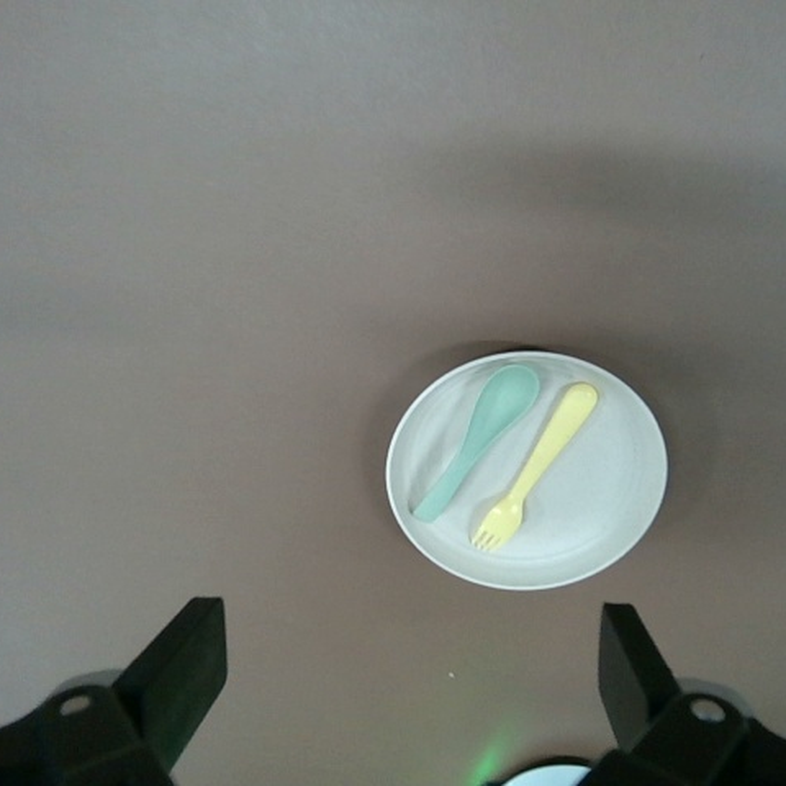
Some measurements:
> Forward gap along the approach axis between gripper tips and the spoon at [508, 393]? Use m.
about 0.28 m
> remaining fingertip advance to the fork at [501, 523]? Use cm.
about 32 cm
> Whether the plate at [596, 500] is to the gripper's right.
yes
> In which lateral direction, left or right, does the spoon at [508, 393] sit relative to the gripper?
right
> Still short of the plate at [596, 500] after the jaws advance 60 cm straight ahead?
no
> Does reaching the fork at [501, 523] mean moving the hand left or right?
right
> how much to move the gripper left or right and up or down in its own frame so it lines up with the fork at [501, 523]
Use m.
0.05 m right, 0.06 m down
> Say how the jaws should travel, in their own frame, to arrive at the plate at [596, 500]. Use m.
0.12 m right, 0.04 m down, 0.32 m forward
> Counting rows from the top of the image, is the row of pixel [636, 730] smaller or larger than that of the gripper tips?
larger
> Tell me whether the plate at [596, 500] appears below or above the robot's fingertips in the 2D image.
above
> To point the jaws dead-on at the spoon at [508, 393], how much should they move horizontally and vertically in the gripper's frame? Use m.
0.05 m right, 0.04 m up
